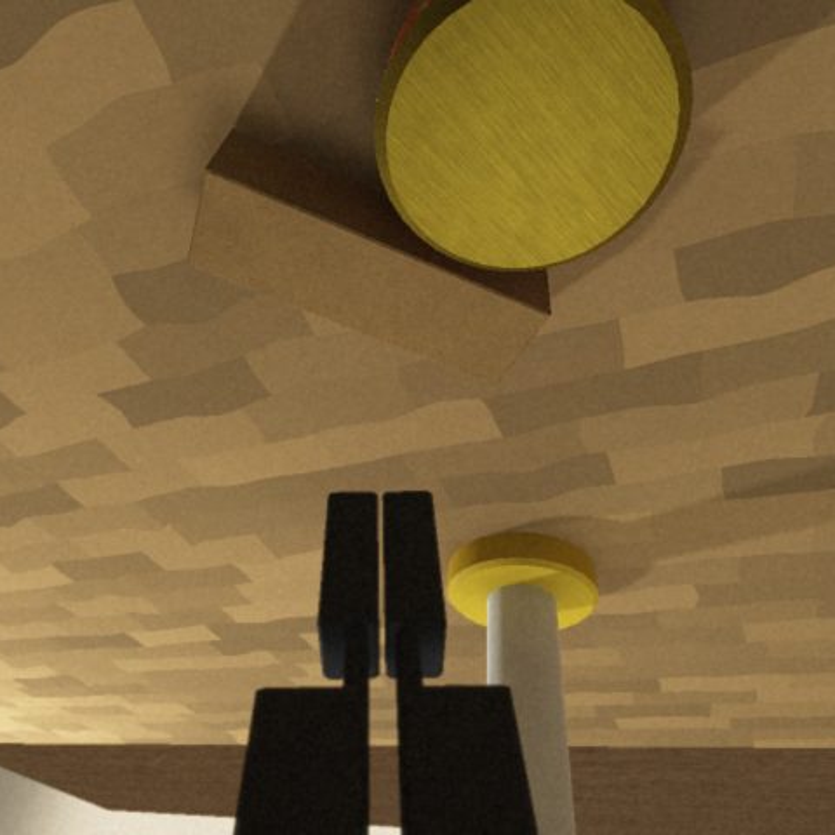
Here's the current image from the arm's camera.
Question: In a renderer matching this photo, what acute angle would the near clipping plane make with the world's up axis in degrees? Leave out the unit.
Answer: 43

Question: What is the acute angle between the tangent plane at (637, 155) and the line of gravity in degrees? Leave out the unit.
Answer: 90

